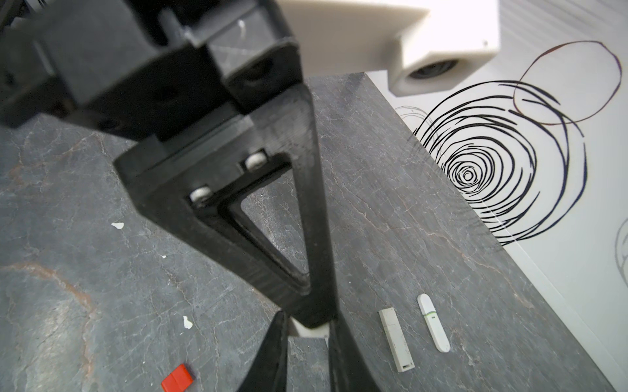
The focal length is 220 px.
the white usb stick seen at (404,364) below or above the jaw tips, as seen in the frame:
below
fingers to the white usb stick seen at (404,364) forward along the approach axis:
7.1 cm
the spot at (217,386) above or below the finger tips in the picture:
below
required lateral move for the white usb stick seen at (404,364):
right
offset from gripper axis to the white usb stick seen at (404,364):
right by 10.1 cm, then down by 16.4 cm
